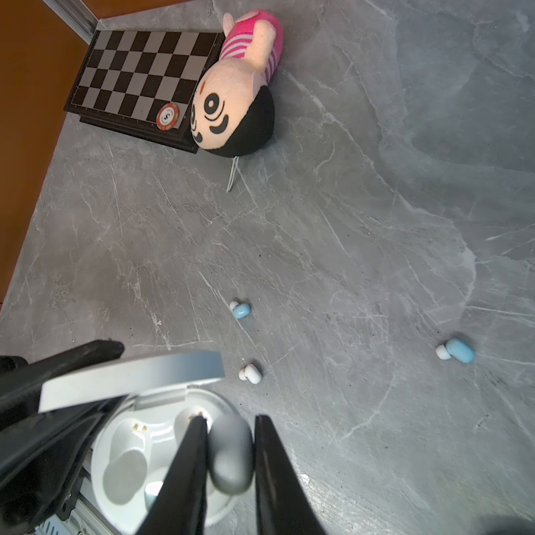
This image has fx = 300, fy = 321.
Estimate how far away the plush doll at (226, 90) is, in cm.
35.6
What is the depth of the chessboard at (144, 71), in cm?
47.8
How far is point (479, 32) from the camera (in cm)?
31.8
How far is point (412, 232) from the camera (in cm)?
31.0
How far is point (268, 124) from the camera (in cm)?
35.9
